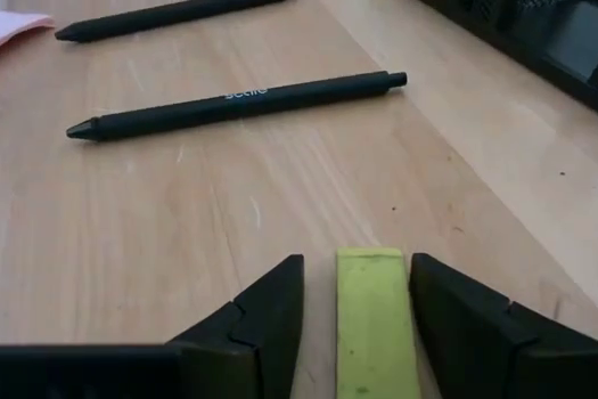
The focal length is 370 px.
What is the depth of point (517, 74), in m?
0.166
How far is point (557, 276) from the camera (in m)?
0.105
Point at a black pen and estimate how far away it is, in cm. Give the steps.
Position in the image: (254, 103)
Edges: (67, 134), (405, 77)
Size in pixels = √((405 − 67)² + (134 − 77)²) = 343 px
True size ≈ 13.4 cm
Distance from the camera = focal length × true size ÷ size in pixels = 370 × 13.4 ÷ 343 = 14.5 cm
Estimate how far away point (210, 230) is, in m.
0.115
